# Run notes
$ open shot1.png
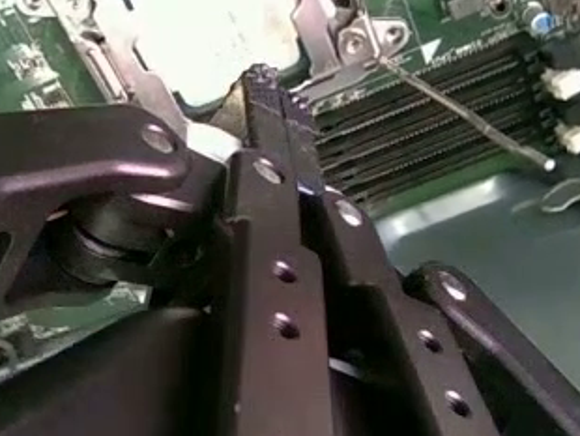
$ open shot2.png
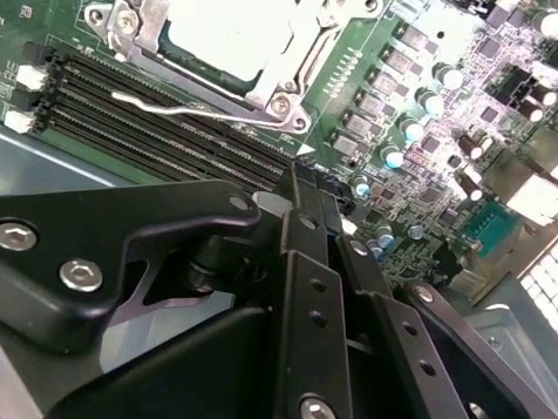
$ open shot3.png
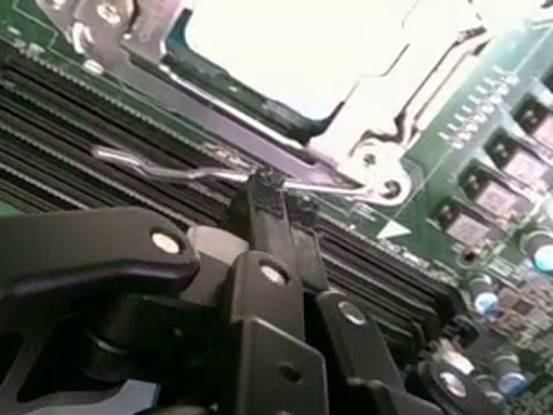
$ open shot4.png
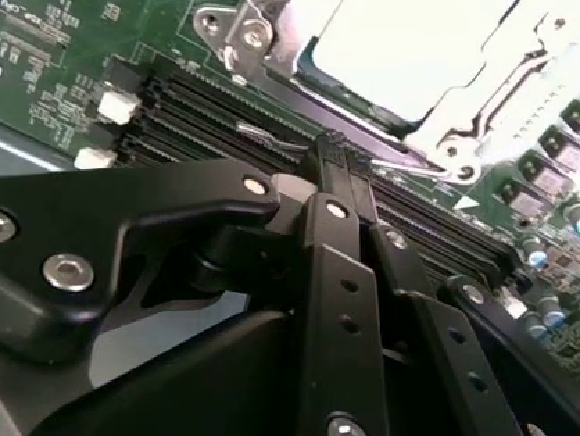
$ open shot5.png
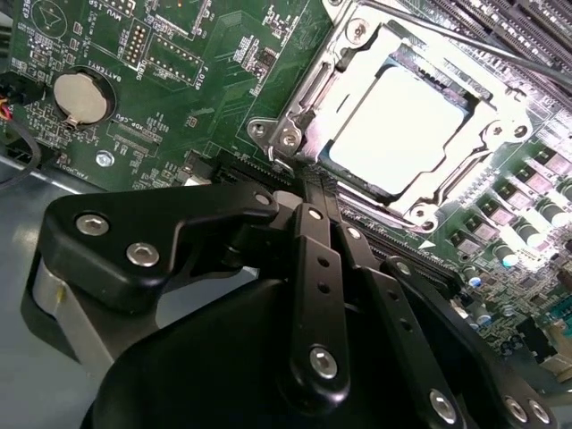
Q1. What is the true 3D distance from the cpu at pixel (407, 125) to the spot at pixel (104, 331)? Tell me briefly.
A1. It's about 12.2 centimeters.

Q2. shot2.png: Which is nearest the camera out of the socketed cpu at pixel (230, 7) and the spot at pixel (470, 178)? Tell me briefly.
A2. I'd say the socketed cpu at pixel (230, 7).

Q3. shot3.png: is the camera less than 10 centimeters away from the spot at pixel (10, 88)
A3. no

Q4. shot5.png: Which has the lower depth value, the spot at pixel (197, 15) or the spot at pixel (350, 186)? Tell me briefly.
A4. The spot at pixel (197, 15) is nearer the lens.

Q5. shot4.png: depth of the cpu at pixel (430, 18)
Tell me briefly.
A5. About 14.6 centimeters from the camera.

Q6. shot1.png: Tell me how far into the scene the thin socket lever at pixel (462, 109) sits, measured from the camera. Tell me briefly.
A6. Roughly 24.1 centimeters from the viewpoint.

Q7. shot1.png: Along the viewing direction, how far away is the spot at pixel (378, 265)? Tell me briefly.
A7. It's about 11.5 centimeters away.

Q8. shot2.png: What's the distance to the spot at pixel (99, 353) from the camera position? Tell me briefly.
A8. 7.3 centimeters.

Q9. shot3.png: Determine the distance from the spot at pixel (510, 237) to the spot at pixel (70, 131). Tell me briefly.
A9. roughly 11.8 centimeters

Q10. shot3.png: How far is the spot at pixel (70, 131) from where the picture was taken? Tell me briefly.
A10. The camera is 17.3 centimeters from the spot at pixel (70, 131).

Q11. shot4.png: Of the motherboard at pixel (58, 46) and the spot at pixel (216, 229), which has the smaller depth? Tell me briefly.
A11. The spot at pixel (216, 229), it seems.

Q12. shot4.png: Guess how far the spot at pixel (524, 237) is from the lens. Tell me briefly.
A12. Depth: 19.7 centimeters.

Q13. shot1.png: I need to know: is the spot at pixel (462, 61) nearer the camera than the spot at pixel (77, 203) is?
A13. no

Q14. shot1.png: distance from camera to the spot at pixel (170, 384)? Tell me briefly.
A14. Approximately 7.7 centimeters.

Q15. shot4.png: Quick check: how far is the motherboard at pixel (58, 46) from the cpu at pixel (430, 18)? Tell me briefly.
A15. Somewhere around 10.7 centimeters.

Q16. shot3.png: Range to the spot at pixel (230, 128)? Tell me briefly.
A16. Roughly 17.7 centimeters from the viewpoint.

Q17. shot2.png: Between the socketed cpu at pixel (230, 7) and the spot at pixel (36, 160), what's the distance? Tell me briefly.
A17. Roughly 10.6 centimeters in a straight line.

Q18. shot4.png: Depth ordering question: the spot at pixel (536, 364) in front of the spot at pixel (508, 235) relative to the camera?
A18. yes

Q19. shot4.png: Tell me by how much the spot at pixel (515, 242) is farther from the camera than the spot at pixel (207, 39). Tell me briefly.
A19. I'd say 4.1 centimeters.

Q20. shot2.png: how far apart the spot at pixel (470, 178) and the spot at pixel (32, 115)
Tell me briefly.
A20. Best guess: 19.8 centimeters.

